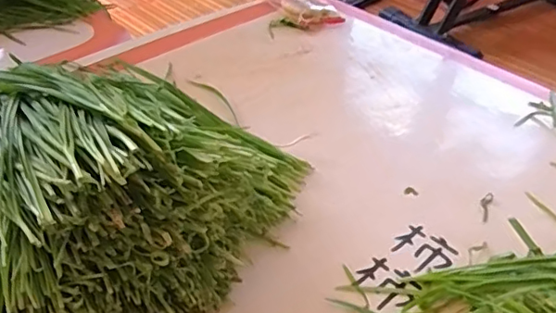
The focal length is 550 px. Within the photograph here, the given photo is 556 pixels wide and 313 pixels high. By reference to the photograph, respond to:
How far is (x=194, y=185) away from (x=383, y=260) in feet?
0.628

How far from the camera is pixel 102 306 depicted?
0.352 metres

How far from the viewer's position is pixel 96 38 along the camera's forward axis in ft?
2.385

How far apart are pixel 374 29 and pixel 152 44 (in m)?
0.322

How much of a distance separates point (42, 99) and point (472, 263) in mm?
375

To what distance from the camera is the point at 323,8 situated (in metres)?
0.828

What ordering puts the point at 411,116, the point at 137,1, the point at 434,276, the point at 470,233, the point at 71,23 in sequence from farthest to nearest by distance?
1. the point at 137,1
2. the point at 71,23
3. the point at 411,116
4. the point at 470,233
5. the point at 434,276

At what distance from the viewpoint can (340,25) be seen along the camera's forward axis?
822mm

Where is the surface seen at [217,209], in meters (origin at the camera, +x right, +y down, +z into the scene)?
(-0.043, 0.037, 0.381)

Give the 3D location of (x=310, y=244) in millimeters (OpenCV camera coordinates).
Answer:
(26, 75, 486)

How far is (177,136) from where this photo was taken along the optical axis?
14.80 inches

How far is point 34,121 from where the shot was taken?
1.247 feet

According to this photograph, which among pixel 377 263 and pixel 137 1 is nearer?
pixel 377 263

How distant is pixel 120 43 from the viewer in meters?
0.707

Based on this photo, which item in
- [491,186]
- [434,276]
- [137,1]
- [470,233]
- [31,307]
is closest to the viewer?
[31,307]

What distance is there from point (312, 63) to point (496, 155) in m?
0.241

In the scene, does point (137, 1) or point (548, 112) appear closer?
point (548, 112)

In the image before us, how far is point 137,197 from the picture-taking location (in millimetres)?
358

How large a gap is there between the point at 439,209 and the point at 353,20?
0.382 metres

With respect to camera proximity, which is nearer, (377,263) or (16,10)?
(377,263)

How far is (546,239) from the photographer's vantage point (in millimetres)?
531

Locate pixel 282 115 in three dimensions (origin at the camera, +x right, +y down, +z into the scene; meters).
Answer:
(0.003, -0.047, 0.641)

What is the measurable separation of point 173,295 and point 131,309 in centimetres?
3.4
